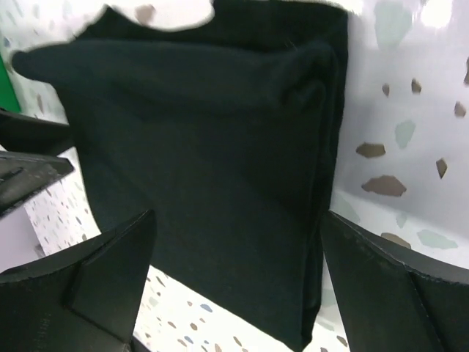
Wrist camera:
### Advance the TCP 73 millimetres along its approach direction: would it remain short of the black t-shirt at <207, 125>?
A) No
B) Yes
A)

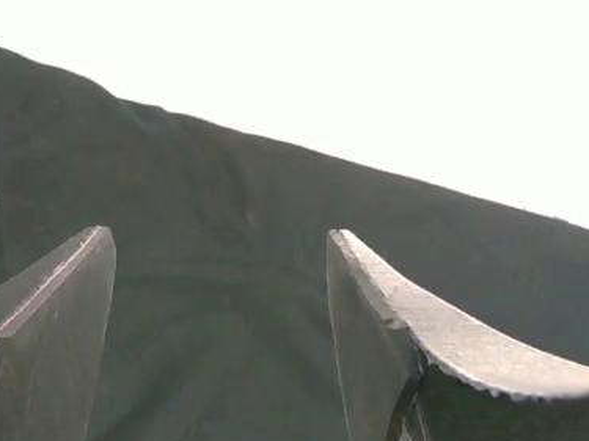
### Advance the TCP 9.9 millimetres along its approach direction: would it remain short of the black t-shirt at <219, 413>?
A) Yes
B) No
A)

